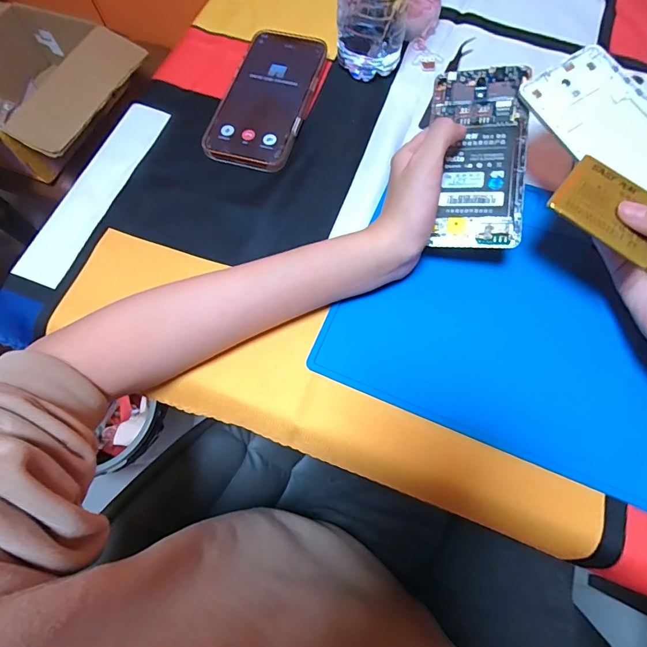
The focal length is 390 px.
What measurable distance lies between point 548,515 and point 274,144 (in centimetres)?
36.6

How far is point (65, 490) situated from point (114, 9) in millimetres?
1166

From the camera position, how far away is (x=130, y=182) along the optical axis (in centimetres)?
36.5

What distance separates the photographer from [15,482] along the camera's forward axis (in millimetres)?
169

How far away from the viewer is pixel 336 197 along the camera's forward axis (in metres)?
0.35

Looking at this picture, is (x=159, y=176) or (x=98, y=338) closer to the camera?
(x=98, y=338)

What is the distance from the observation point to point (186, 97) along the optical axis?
0.41m

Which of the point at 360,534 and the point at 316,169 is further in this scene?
the point at 360,534

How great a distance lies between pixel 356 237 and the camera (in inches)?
10.94

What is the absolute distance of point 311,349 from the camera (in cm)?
29.9

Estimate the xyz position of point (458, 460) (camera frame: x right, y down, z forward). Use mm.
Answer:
(94, 95, 271)

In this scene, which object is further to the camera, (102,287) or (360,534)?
(360,534)

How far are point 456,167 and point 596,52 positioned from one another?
0.421 ft

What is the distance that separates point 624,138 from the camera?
10.85 inches

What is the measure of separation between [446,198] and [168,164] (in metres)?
0.26

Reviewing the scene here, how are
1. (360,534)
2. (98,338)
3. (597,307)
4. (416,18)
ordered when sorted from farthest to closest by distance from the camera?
1. (360,534)
2. (416,18)
3. (597,307)
4. (98,338)

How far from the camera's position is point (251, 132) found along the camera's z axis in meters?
0.37

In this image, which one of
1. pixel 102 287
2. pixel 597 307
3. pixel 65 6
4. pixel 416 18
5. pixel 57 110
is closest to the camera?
pixel 597 307

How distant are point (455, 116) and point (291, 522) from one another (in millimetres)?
404

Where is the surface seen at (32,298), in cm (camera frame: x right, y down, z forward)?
(-23.7, -2.0, 31.8)

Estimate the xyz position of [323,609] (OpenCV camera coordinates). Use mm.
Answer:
(0, 252, 344)

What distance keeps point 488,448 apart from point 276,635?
22.2 centimetres

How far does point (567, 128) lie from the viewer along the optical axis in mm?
280
